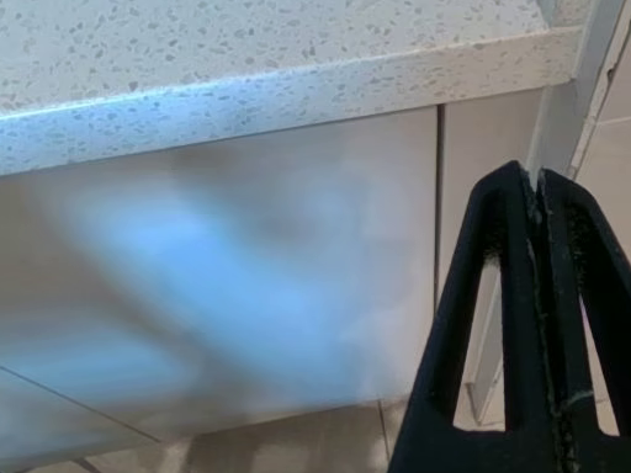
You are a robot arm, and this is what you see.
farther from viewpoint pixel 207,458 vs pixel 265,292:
Pixel 207,458.
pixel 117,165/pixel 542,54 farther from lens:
Pixel 117,165.
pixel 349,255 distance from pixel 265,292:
74 millimeters.
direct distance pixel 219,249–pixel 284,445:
594 millimeters.
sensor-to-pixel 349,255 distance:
523 millimeters.
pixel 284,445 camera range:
1021 millimeters.
